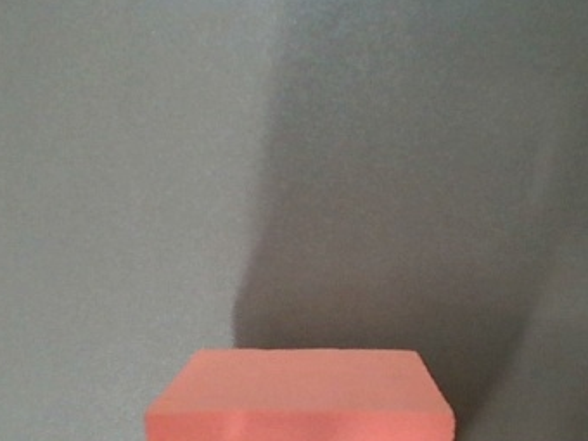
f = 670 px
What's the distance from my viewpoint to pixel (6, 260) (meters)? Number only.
0.214

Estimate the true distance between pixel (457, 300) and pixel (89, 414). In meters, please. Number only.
0.123

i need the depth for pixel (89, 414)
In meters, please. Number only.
0.215

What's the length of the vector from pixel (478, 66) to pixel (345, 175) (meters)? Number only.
0.048

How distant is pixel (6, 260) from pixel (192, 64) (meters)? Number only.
0.084

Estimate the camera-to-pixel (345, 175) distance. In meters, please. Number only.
0.197

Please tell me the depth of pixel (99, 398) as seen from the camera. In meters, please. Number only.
0.214

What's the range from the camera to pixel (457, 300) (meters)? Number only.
0.196

